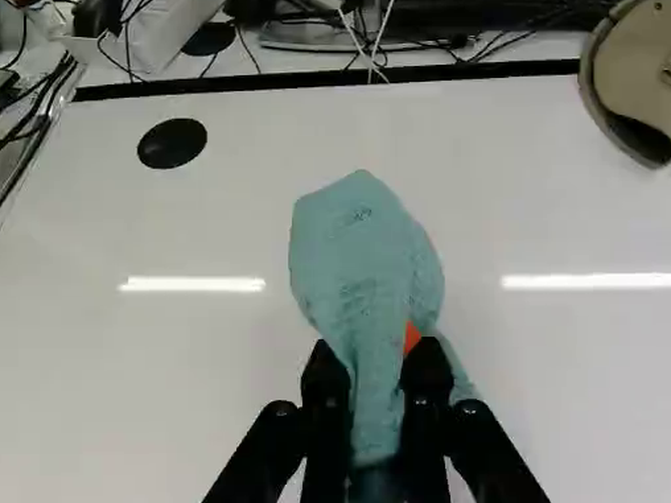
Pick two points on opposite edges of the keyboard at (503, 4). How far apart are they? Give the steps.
Real size ~ 31.3 cm
Edges: (394, 4), (614, 4)
Size in pixels = 614 - 394 = 220 px
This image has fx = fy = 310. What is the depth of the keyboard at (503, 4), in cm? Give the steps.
Depth = focal length * real size / size in pixels = 310 * 31.3 / 220 = 44.1 cm
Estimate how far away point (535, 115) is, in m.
0.391
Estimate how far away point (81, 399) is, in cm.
26.5
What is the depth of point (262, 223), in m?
0.338
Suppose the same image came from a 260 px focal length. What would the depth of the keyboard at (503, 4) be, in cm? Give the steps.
Depth = focal length * real size / size in pixels = 260 * 31.3 / 220 = 37.0 cm
